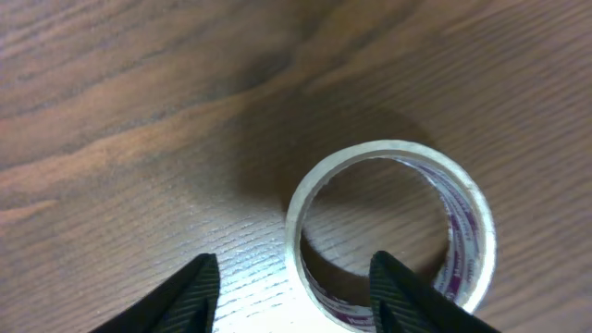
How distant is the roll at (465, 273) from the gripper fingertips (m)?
0.087 m away.
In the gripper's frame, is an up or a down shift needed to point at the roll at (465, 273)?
Go down.
